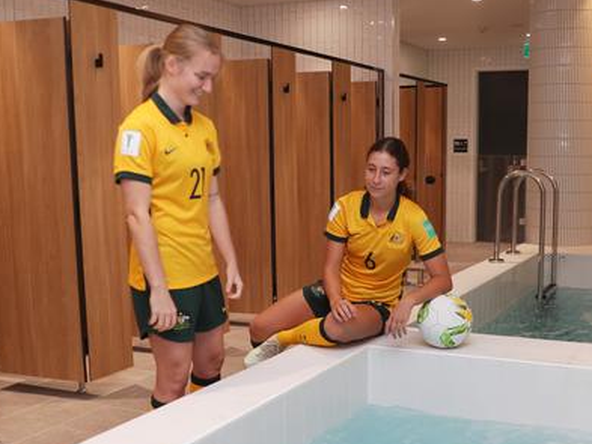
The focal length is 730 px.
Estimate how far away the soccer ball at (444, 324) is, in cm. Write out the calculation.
Edges: (416, 321), (472, 321)
Real size ≈ 20.3 cm
Size in the image = 472 - 416 = 56 px
Depth = focal length · real size / size in the image = 730 · 20.3 / 56 = 264.6 cm
